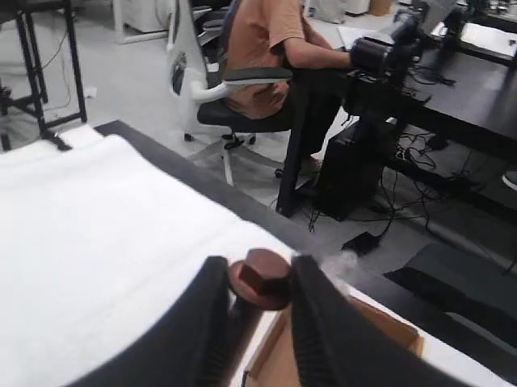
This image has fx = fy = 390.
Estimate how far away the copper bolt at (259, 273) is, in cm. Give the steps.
Real span ≈ 1.7 cm
Edge pixels: (259, 248), (259, 308)
Span in pixels = 308 − 248 = 60 px
Distance = focal length × real span / span in pixels = 390 × 1.7 / 60 = 11.1 cm
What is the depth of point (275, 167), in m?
1.884
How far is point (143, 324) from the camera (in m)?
0.458
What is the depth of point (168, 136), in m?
2.049
